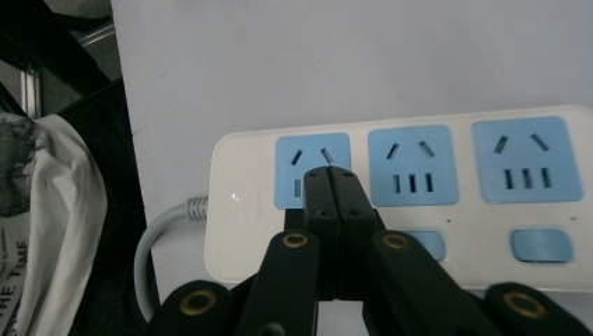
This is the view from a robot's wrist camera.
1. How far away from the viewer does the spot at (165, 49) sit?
Estimated at 21.8 cm.
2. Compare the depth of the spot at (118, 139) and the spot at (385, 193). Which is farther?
The farther one is the spot at (118, 139).
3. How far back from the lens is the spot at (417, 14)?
Maybe 18.0 cm.
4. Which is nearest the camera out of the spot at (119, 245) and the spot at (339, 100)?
The spot at (339, 100) is in front.
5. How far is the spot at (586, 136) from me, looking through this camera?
Close to 11.6 cm.
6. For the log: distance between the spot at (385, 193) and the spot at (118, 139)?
About 32.1 cm, straight-line.
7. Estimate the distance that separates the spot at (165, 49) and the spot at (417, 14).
Roughly 17.0 cm.
